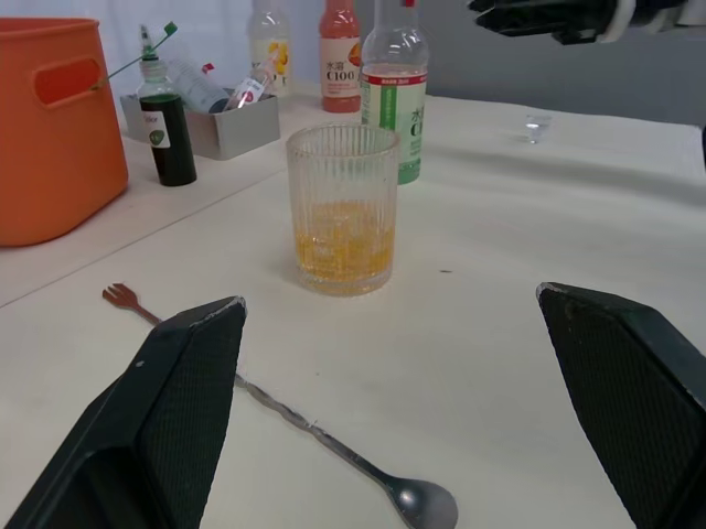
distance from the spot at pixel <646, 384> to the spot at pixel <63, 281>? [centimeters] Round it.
35 centimeters

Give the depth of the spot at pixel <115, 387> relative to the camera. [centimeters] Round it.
6 centimeters

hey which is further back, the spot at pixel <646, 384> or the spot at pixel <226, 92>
the spot at pixel <226, 92>

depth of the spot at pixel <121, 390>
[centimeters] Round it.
6 centimeters

